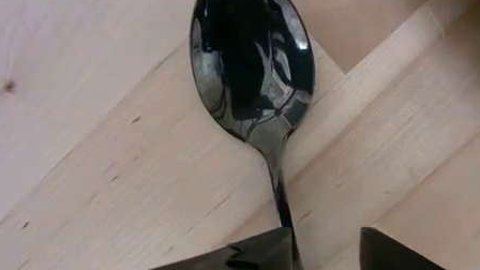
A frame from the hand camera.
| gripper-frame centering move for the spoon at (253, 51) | left by 1.9 centimetres; up by 5.7 centimetres |
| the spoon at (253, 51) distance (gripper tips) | 6.1 centimetres |
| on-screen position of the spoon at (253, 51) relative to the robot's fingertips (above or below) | above |
